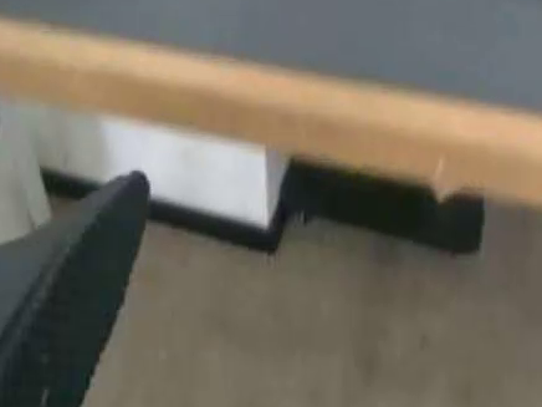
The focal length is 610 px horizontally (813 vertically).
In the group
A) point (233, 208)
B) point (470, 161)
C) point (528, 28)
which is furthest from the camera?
point (233, 208)

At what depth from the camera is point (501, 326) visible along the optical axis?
1179 mm

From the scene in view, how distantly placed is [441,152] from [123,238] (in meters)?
0.184

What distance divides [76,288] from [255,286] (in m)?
1.164

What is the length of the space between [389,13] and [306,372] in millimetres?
866

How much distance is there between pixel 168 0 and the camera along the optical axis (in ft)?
1.130

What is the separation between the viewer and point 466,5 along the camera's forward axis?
33.7 centimetres

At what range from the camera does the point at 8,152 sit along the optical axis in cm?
112.0

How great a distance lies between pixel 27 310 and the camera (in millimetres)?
90

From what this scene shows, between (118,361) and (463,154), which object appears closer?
(463,154)

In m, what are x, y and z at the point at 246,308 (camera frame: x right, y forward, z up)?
(-0.043, 1.227, -0.152)

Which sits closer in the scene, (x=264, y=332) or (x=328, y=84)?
(x=328, y=84)

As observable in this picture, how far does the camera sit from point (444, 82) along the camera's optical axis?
0.287 metres

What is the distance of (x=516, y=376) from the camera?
111.1cm

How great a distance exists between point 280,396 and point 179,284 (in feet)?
0.947

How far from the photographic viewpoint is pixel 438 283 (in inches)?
49.09

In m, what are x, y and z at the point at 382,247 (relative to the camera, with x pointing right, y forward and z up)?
(0.246, 1.312, -0.070)

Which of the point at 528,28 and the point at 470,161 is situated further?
the point at 528,28

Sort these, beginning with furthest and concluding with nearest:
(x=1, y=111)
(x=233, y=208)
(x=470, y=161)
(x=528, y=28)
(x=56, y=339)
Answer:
(x=233, y=208), (x=1, y=111), (x=528, y=28), (x=470, y=161), (x=56, y=339)

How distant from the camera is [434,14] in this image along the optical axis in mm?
331

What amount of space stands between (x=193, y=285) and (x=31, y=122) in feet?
1.464

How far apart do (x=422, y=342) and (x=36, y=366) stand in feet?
3.724

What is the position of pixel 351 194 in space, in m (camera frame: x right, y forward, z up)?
(0.179, 1.322, 0.016)
